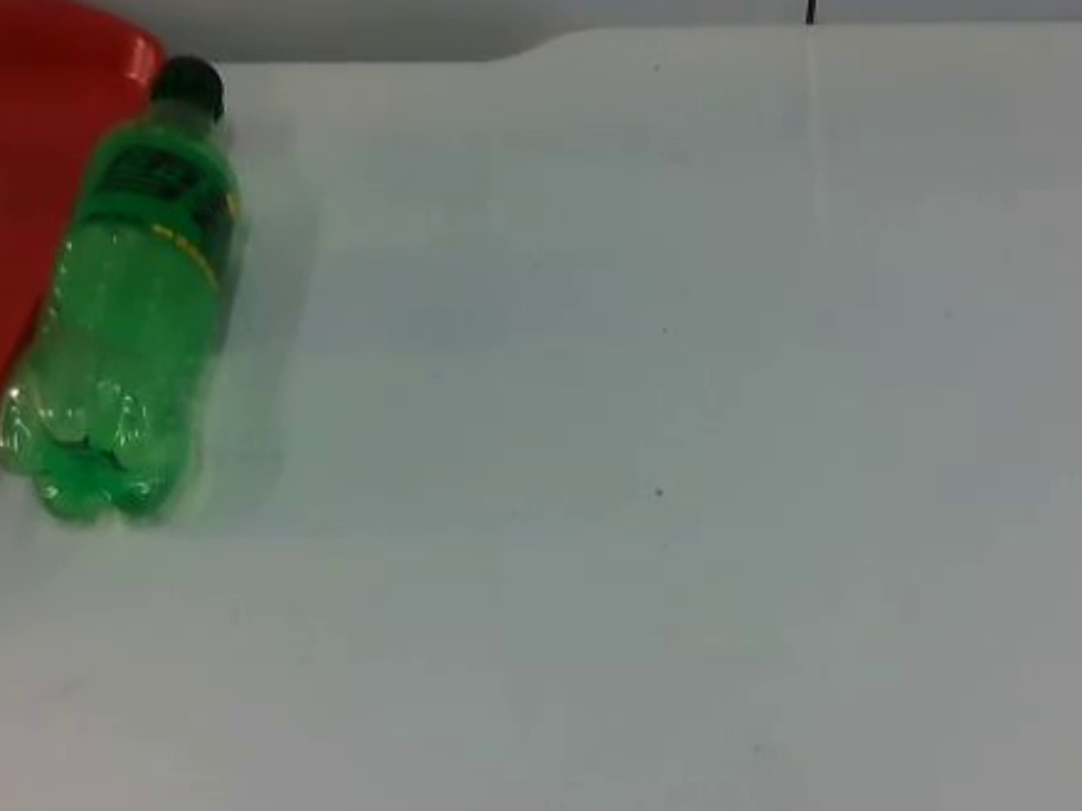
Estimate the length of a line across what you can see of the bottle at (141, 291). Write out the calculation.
Physical size ~ 6.0 cm
Edges: (54, 270), (219, 311)
Size in the image = sqrt((219 - 54)**2 + (311 - 270)**2) = 170 px
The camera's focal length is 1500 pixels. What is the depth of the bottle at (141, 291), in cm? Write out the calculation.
Depth = focal length * physical size / size in the image = 1500 * 6.0 / 170 = 52.9 cm
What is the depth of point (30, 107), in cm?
70.4
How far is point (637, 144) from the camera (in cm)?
67.5
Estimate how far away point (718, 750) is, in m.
0.464
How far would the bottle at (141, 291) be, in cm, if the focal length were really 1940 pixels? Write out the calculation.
Depth = focal length * physical size / size in the image = 1940 * 6.0 / 170 = 68.5 cm
